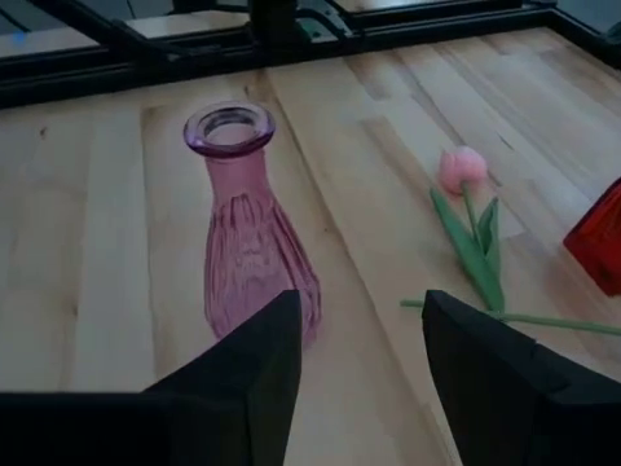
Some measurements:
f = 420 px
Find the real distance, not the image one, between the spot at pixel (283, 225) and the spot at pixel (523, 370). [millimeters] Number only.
144

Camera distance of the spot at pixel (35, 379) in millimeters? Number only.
242

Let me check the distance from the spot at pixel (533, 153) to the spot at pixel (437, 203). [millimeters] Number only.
136

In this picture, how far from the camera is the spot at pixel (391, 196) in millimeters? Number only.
333

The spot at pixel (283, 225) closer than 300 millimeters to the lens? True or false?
True

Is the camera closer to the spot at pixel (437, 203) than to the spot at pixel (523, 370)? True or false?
False

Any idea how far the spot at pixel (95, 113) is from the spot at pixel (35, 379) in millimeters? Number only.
271

